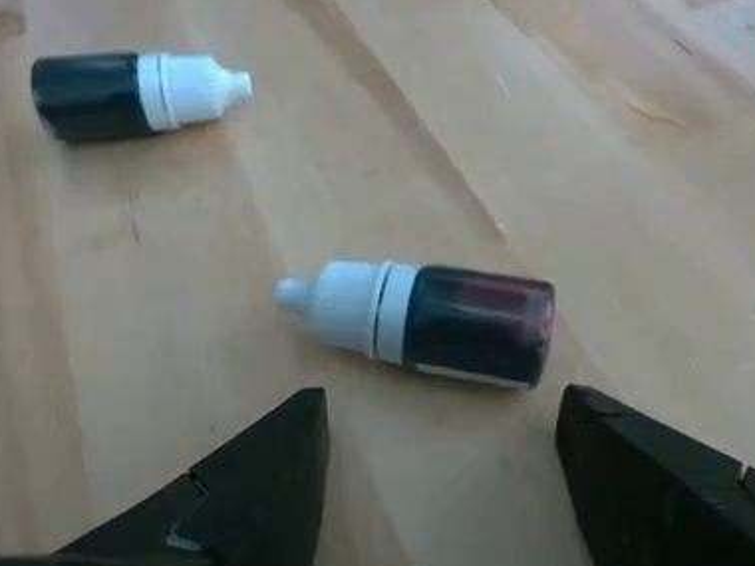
gripper needs to avoid the white cap at x=348, y=300 — move left or right?
A. left
B. right
B
Hey, the place where the small dark vial at x=481, y=314 is: how would the white cap at x=348, y=300 have to move to get there, in the camera's left/right, up/down and forward/back?
A. left by 0.021 m; down by 0.002 m; back by 0.005 m
B. right by 0.021 m; down by 0.002 m; back by 0.005 m
B
